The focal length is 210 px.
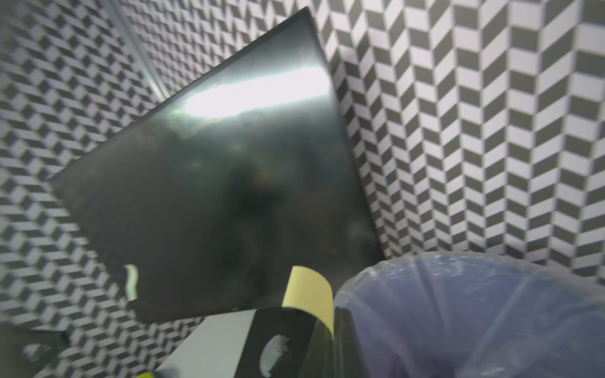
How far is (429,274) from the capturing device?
248mm

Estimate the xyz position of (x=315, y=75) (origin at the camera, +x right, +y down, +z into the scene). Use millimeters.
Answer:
(1, -126, 235)

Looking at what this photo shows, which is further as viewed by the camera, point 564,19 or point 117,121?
point 117,121

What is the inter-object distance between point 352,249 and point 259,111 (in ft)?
0.698

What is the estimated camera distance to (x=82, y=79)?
0.525 metres

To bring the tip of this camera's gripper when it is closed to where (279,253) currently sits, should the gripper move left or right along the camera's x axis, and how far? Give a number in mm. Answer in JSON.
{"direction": "left", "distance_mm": 59}

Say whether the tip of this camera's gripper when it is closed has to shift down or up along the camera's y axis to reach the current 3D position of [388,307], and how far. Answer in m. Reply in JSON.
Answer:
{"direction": "down", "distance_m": 0.074}

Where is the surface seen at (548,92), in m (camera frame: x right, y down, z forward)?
(0.259, -0.109, 0.234)

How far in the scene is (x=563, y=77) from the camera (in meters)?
0.222

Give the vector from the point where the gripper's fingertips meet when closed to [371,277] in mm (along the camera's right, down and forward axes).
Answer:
(62, 39, 157)

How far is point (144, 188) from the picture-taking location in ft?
1.192

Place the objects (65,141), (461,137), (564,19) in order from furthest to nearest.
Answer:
(65,141), (461,137), (564,19)

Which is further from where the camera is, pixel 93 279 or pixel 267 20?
pixel 93 279

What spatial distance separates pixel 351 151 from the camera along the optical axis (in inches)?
10.22

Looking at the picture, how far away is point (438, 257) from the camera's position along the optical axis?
247 millimetres

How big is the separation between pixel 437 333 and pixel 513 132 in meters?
0.258

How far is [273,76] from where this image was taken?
24.5 cm

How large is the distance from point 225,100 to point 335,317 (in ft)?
0.905

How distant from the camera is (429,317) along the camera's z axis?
0.862 feet

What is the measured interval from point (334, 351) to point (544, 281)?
23.0 centimetres

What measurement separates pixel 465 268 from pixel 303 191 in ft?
0.666

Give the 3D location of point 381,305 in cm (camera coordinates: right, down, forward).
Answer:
(7.9, 12.1, 25.2)

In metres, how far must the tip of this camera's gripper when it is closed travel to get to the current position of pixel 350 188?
0.191

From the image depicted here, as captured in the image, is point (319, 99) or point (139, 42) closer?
point (319, 99)

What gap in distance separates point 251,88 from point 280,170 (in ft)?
0.327

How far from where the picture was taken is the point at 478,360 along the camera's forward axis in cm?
23.9

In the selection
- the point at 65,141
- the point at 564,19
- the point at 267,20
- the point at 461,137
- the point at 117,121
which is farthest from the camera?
the point at 117,121
